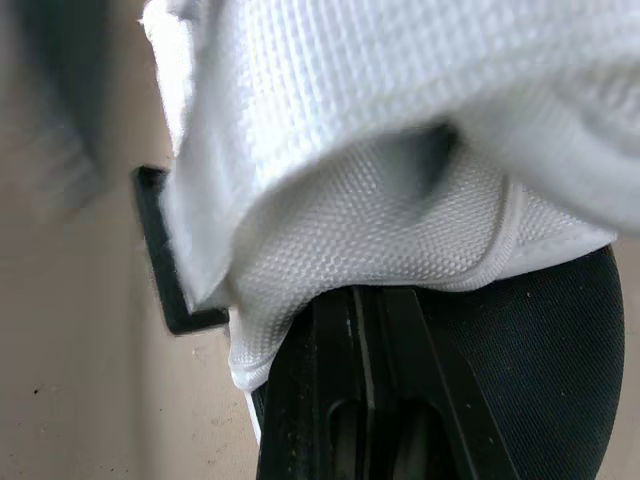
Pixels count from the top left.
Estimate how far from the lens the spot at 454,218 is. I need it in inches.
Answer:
2.8 in
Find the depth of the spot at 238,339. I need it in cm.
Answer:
7.5 cm
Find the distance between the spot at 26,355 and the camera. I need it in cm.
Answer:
10.9 cm
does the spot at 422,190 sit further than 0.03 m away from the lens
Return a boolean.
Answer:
True
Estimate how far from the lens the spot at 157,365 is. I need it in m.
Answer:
0.105 m
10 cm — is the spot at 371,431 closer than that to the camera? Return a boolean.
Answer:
True
